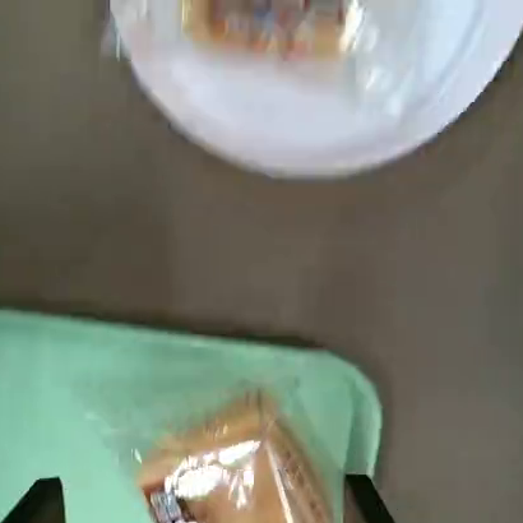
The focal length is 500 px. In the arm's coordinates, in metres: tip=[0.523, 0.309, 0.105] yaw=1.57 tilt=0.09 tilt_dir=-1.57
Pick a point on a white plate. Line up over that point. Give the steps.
White plate: at (288, 133)
Spot straight below the gripper: (226, 421)
Offset right in the image ≈ 0.026 m
Offset up in the image ≈ 0.126 m
Image right, in the arm's axes = (cos(yaw), sin(yaw)) = (cos(1.57), sin(1.57)) = (0.001, 1.000)
Image up, in the arm's axes = (-sin(yaw), cos(yaw)) = (-1.000, 0.001)
Move = offset right * image right + offset up * image up = 0.026 * (0.001, 1.000) + 0.126 * (-1.000, 0.001) = (-0.126, 0.026) m
Goal = tip + move = (0.523, 0.309) + (-0.126, 0.026) = (0.397, 0.335) m
Length of the move = sqrt((-0.126)^2 + 0.026^2) = 0.129 m
Lined up before the move (within 0.02 m)? 0.129 >= 0.02, so no
